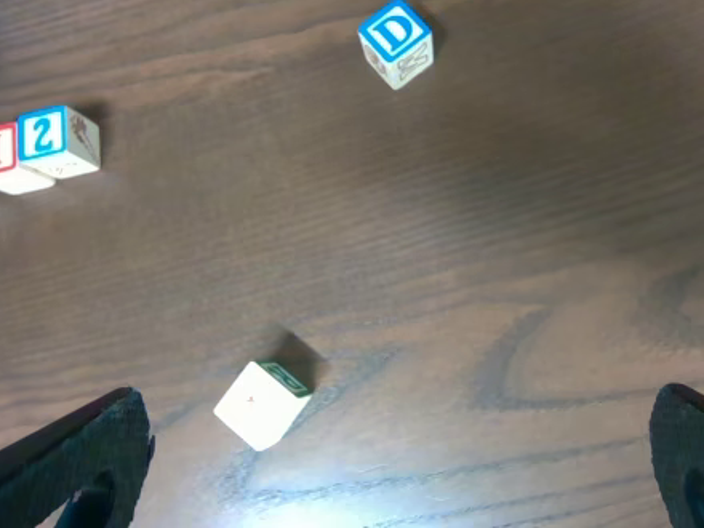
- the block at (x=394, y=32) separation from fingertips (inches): 9.1
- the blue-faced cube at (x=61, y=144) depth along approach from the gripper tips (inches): 8.1
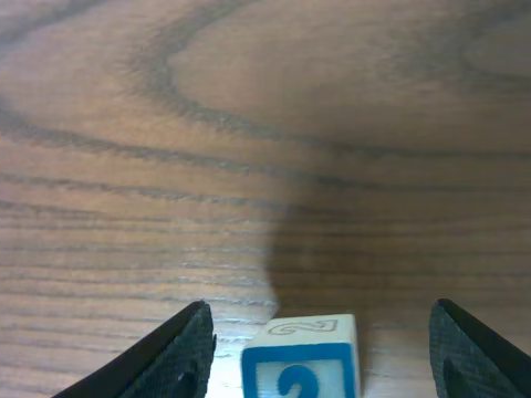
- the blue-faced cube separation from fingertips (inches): 0.3
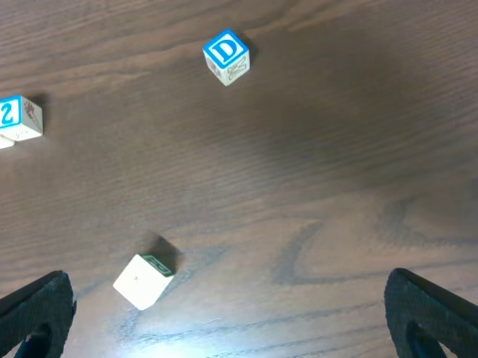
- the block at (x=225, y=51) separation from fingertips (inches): 9.1
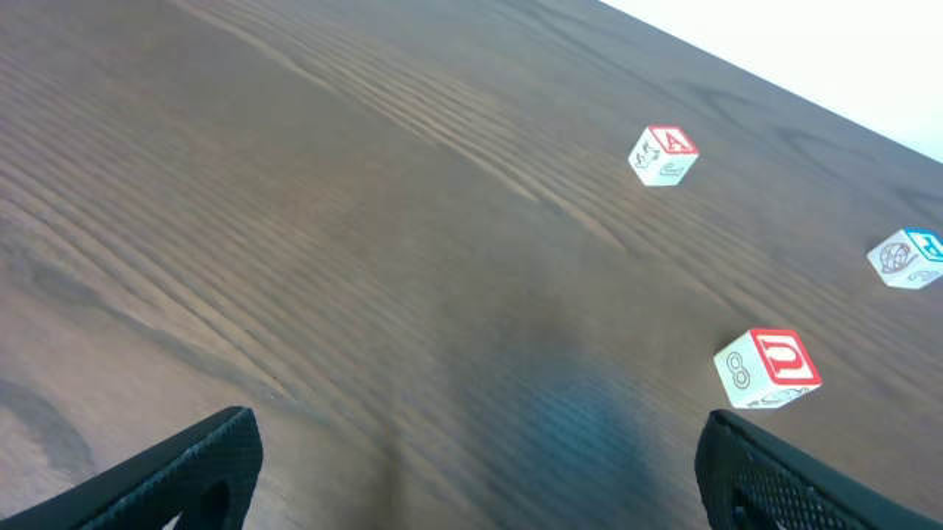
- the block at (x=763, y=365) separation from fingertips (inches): 7.7
